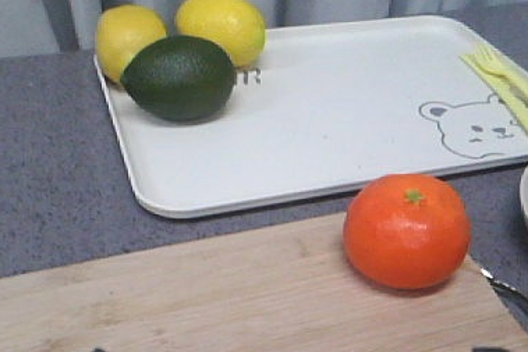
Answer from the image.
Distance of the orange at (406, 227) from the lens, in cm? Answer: 36.7 centimetres.
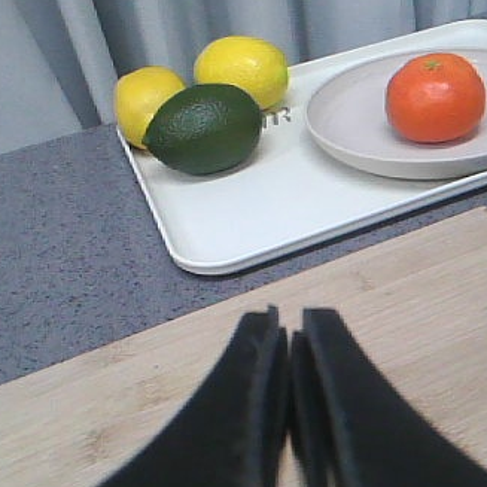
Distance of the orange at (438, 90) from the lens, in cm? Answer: 50.0 centimetres.
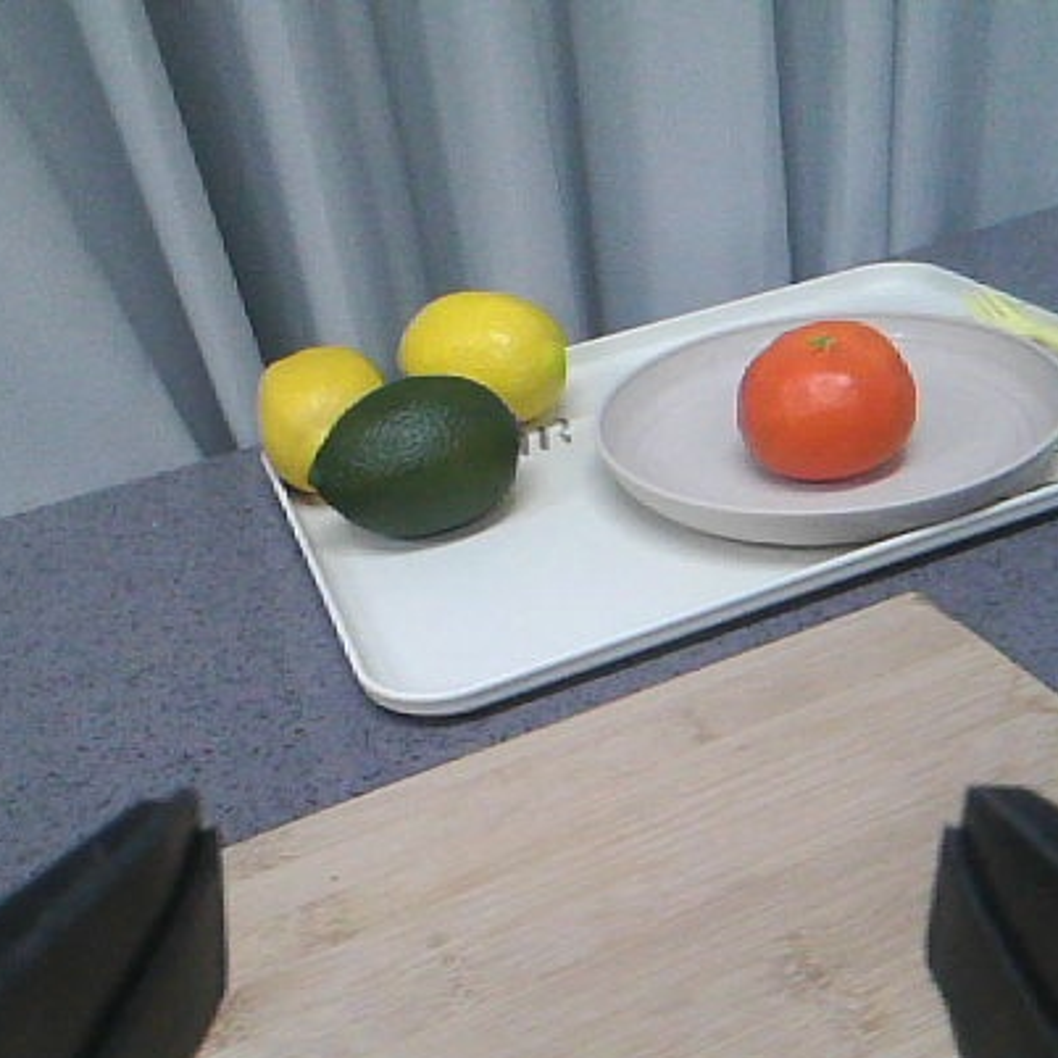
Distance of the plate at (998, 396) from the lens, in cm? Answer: 57.6 centimetres.
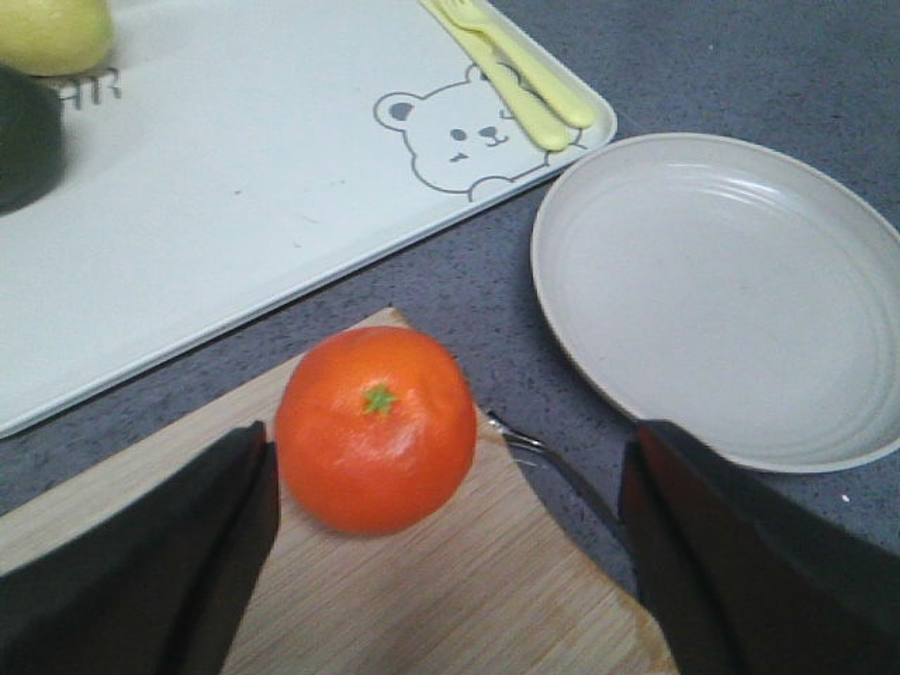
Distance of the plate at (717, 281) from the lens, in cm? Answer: 35.6 centimetres.
